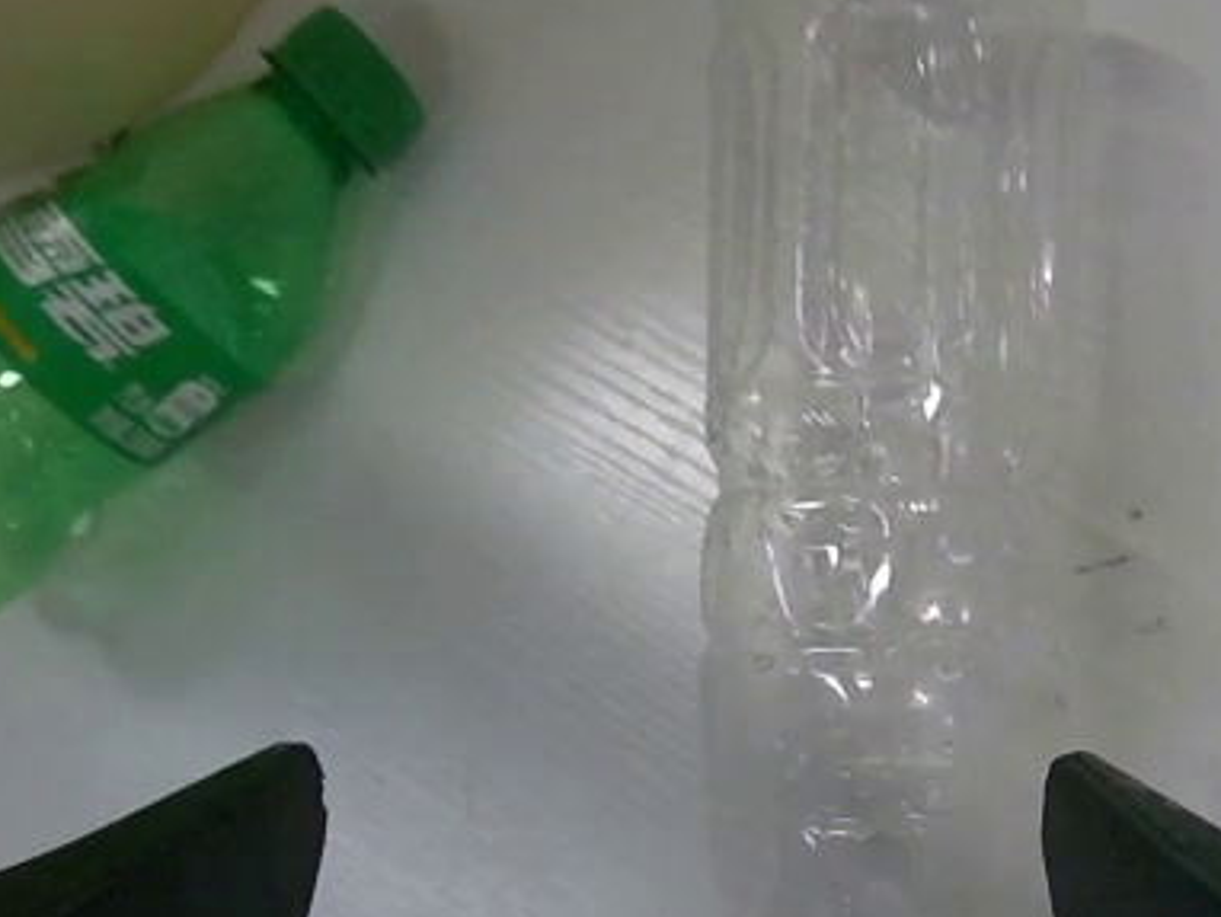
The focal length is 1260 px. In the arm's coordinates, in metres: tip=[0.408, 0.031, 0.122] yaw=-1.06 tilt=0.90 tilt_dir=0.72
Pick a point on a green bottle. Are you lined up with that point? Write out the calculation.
Green bottle: pixel (97, 324)
Where the gripper would land if it went straight down: (811, 723)
Offset right in the picture ≈ -0.138 m
Offset up in the picture ≈ 0.077 m
Picture right, in the arm's axes = (cos(yaw), sin(yaw)) = (cos(-1.06), sin(-1.06)) = (0.489, -0.872)
Picture up, in the arm's axes = (-sin(yaw), cos(yaw)) = (0.872, 0.489)
Move = offset right * picture right + offset up * picture up = -0.138 * (0.489, -0.872) + 0.077 * (0.872, 0.489) = (0.000, 0.158) m
Goal = tip + move = (0.408, 0.031) + (0.000, 0.158) = (0.408, 0.189) m
Length of the move = sqrt(0.000^2 + 0.158^2) = 0.158 m
Lined up (within 0.02 m)? 0.158 >= 0.02, so no
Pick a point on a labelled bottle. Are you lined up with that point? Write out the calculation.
Labelled bottle: pixel (899, 17)
Where the gripper would land if it went straight down: (811, 723)
Offset right in the picture ≈ 0.015 m
Offset up in the picture ≈ 0.133 m
Picture right, in the arm's axes = (cos(yaw), sin(yaw)) = (cos(-1.06), sin(-1.06)) = (0.489, -0.872)
Picture up, in the arm's axes = (-sin(yaw), cos(yaw)) = (0.872, 0.489)
Move = offset right * picture right + offset up * picture up = 0.015 * (0.489, -0.872) + 0.133 * (0.872, 0.489) = (0.123, 0.052) m
Goal = tip + move = (0.408, 0.031) + (0.123, 0.052) = (0.531, 0.083) m
Length of the move = sqrt(0.123^2 + 0.052^2) = 0.134 m
Lined up (within 0.02 m)? 0.134 >= 0.02, so no
